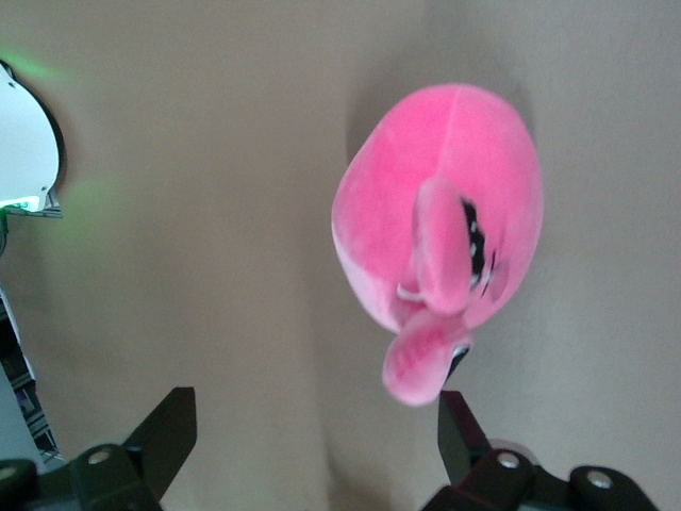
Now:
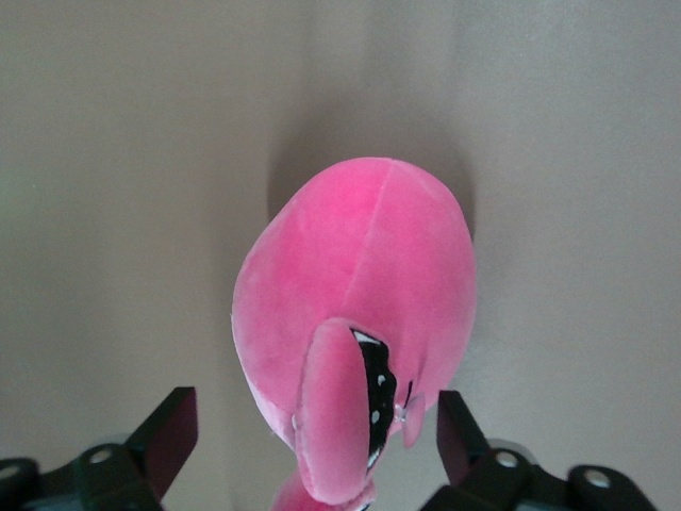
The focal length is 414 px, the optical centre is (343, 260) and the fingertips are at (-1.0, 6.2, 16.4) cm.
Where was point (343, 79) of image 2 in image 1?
[408, 28]
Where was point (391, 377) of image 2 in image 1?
[480, 230]
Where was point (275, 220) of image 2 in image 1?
[364, 144]
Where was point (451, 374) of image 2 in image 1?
[526, 257]
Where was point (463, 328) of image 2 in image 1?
[533, 215]
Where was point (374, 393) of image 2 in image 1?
[470, 233]
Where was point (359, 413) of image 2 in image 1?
[463, 235]
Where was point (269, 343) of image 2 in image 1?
[373, 229]
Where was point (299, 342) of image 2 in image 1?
[400, 220]
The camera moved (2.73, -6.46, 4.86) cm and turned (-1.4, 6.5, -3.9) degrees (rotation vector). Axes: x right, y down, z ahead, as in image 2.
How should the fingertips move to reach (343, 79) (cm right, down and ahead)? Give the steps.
In image 1: (408, 28)
Lens distortion: small
With the camera's turn undone = (408, 28) rotated by (1.4, -6.5, 3.9) degrees = (377, 21)
Shift in y = 21 − 79 = -58 px
Pixels from centre = 21 − 260 = -239 px
Depth = (focal length × move down − pixels from centre × move ahead) ÷ shift = (414 × (-6.46) − (-239) × 4.86) ÷ (-58) = (-2674.44 − (-1161.54)) ÷ (-58) = -1512.9 ÷ (-58) = 26.1 cm
Right of the camera = (x − centre x) × depth ÷ focal length = (343 − 343) × 26.1 ÷ 414 = 0.0 cm
Down from the camera = (y − centre y) × depth ÷ focal length = (79 − 260) × 26.1 ÷ 414 = -11.4 cm
Offset = (right, down, depth) − fingertips = (0.0, -11.4, 26.1) − (-1.0, 6.2, 16.4) = (1.0, -17.6, 9.7) cm
Would closing now pinch that exact spot? no
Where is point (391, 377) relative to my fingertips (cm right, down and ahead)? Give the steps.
In image 1: (480, 230)
Lens distortion: small
With the camera's turn undone = (480, 230) rotated by (1.4, -6.5, 3.9) degrees = (432, 228)
Shift in y = 228 − 377 = -149 px
Pixels from centre = 228 − 260 = -32 px
Depth = (focal length × move down − pixels from centre × move ahead) ÷ shift = (414 × (-6.46) − (-32) × 4.86) ÷ (-149) = (-2674.44 − (-155.52)) ÷ (-149) = -2518.92 ÷ (-149) = 16.9 cm
Right of the camera = (x − centre x) × depth ÷ focal length = (391 − 343) × 16.9 ÷ 414 = 2.0 cm
Down from the camera = (y − centre y) × depth ÷ focal length = (377 − 260) × 16.9 ÷ 414 = 4.8 cm
Offset = (right, down, depth) − fingertips = (2.0, 4.8, 16.9) − (-1.0, 6.2, 16.4) = (3.0, -1.4, 0.5) cm
Would closing now pinch that exact spot? maybe
